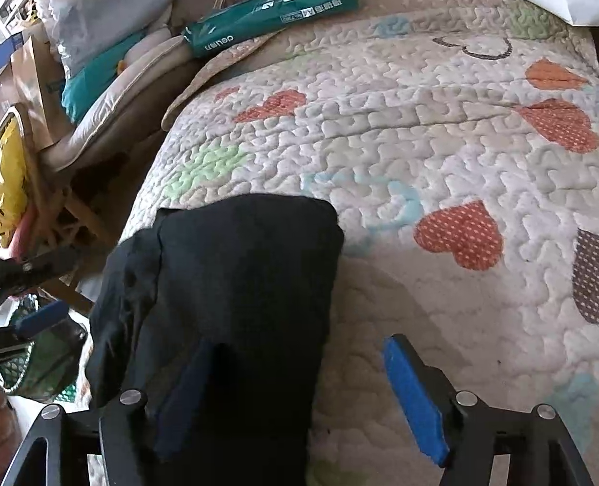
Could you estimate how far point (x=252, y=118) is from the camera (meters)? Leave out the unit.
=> 0.337
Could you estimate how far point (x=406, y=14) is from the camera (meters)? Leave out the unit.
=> 0.363
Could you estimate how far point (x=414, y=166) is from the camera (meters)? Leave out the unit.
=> 0.231
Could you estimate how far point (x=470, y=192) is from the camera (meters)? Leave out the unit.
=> 0.201
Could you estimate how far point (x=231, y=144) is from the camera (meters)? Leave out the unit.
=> 0.321
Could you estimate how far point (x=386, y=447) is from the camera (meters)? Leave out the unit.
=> 0.128
